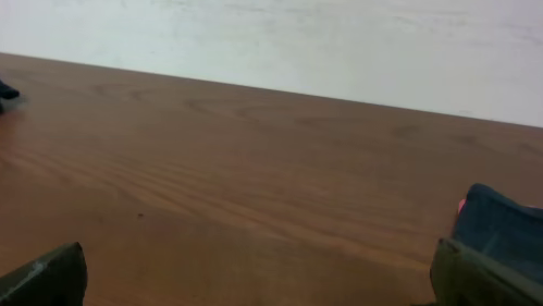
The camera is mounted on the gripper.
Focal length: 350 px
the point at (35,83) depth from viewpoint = 650 millimetres
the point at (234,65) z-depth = 644 millimetres
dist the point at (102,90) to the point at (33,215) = 331 millimetres
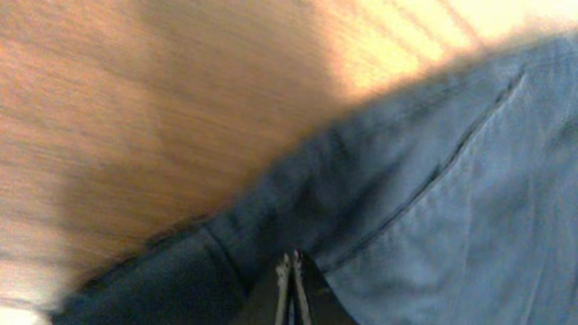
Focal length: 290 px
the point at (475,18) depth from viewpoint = 156 millimetres
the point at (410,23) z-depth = 137 millimetres
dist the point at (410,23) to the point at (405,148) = 59 millimetres
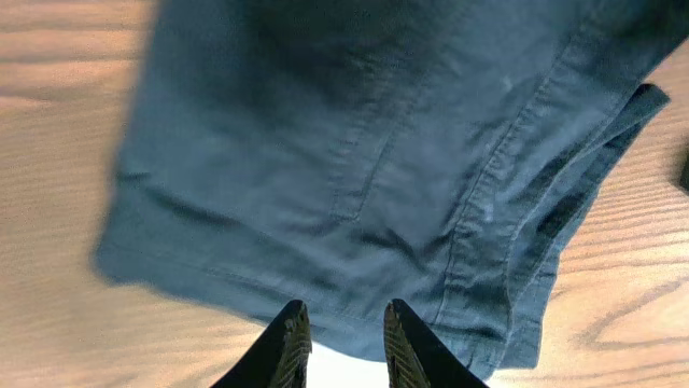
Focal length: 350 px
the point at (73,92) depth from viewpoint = 187 millimetres
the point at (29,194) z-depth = 201 millimetres
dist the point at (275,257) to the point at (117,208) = 97 millimetres
